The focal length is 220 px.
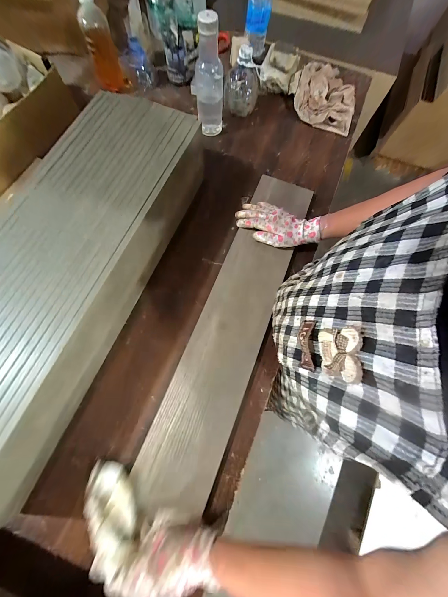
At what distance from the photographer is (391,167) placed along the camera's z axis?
1388mm

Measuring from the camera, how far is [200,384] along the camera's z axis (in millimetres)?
421

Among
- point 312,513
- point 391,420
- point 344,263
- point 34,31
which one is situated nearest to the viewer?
point 391,420

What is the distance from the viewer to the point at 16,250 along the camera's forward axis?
0.363 metres

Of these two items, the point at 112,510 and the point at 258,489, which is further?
the point at 258,489

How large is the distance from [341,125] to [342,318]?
25.67 inches

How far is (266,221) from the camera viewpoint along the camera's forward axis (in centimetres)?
47.6

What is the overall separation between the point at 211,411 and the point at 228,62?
0.966 m

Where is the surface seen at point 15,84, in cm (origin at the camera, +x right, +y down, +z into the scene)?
(-45.1, -46.4, 47.9)

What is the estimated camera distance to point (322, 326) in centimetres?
21.5

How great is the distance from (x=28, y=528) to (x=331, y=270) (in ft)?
1.962

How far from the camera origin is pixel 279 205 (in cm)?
54.7

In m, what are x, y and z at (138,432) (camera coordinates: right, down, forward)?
(-0.154, 0.242, 0.398)

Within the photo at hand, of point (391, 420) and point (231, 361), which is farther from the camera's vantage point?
point (231, 361)

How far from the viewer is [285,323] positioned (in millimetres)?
286

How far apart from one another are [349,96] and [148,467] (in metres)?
0.934

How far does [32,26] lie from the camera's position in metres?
0.588

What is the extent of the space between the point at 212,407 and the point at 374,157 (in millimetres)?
1741

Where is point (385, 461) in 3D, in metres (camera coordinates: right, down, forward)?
(0.103, 0.104, 0.142)

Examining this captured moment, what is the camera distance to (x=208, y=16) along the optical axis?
1.313 ft

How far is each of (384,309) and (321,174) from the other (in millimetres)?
537

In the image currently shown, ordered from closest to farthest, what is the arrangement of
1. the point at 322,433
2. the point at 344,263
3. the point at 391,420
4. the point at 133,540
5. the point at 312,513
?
the point at 391,420 → the point at 322,433 → the point at 344,263 → the point at 133,540 → the point at 312,513

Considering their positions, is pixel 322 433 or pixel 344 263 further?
pixel 344 263
